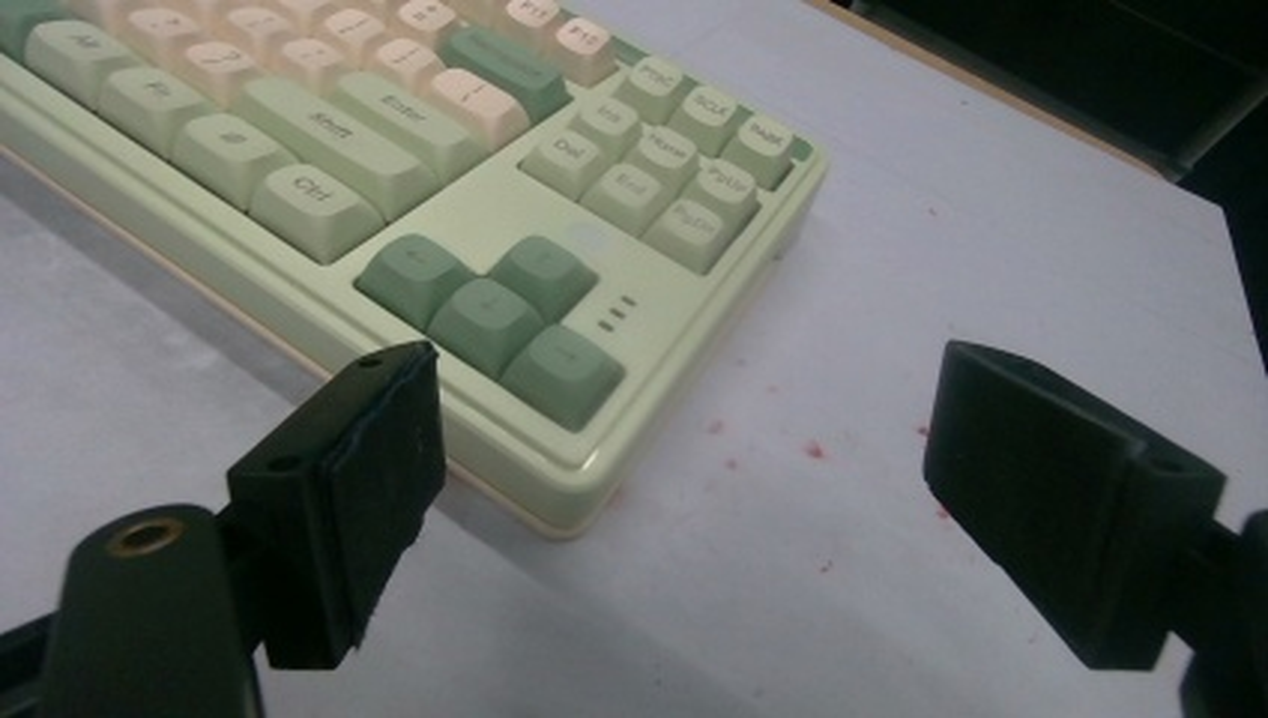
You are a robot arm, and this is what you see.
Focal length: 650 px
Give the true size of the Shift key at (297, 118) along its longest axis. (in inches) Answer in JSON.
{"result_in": 2.0}
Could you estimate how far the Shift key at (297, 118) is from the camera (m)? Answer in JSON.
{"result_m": 0.152}
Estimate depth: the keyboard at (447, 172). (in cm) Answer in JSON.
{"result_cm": 16.0}
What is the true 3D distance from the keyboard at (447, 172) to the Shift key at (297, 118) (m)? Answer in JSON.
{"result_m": 0.036}
